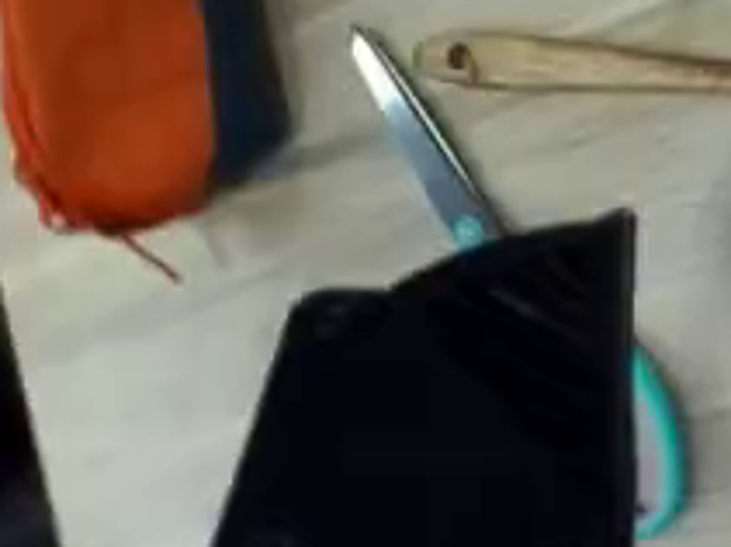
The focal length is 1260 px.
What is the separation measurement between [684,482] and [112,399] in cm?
24.8

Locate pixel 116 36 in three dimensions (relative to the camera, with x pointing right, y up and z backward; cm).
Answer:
(-8.5, 8.4, -46.4)

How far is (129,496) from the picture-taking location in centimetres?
55.2

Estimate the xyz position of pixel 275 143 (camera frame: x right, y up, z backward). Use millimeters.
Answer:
(-34, 51, -505)

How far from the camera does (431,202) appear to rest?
1.524 ft

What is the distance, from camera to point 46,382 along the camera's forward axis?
57.4 cm

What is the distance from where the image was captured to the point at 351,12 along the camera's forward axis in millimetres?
488

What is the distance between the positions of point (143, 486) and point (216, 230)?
0.11m

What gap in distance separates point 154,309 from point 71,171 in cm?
9.8

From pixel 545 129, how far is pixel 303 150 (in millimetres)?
103

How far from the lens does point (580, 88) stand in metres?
0.43

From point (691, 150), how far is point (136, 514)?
0.28 meters

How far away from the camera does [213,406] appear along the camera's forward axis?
20.80 inches

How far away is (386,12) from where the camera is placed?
48.0 centimetres

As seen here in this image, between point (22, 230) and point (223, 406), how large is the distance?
4.93 inches

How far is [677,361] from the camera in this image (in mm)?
422

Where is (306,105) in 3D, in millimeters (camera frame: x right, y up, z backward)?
(-22, 65, -500)

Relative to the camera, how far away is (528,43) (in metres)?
0.44
